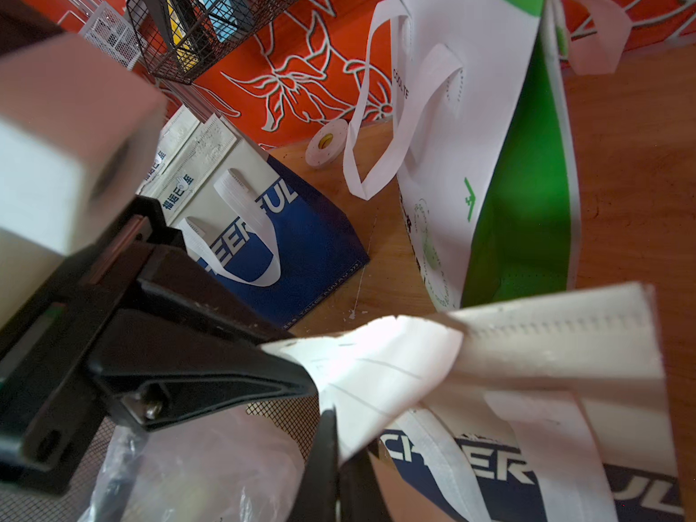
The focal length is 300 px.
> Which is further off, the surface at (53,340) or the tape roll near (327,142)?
That's the tape roll near (327,142).
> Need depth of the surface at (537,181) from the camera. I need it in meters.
The camera is 0.177 metres from the surface at (537,181).
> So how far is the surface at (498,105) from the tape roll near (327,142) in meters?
Estimated: 0.582 metres.
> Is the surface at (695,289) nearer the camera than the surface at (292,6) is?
yes
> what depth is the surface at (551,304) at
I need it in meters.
The camera is 0.066 metres from the surface at (551,304).
